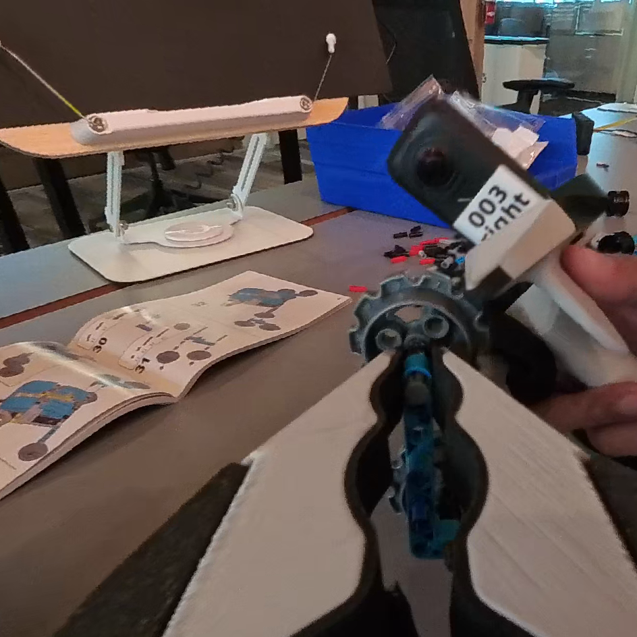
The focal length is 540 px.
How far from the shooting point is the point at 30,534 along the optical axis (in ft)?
0.913

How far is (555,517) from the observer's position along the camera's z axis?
0.243 ft

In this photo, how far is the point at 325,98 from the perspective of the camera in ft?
1.994

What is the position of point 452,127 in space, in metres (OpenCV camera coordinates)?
(0.067, -0.090, 0.271)

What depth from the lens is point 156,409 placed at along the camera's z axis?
0.366 m

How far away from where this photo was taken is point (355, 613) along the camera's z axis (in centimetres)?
6.5

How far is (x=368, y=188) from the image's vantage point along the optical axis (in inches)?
28.29

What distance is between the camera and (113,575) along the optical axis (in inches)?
3.00

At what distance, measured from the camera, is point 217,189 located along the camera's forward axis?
132.83 inches

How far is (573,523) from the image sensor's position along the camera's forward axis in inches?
2.84
